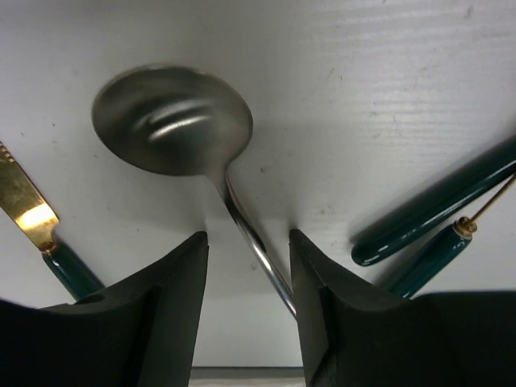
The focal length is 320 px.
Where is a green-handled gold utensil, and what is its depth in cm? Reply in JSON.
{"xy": [22, 201], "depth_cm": 13.8}
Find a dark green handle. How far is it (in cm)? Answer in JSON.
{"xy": [67, 266], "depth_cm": 15.9}
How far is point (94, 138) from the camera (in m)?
0.120
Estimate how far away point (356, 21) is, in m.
0.093
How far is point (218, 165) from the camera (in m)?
0.122
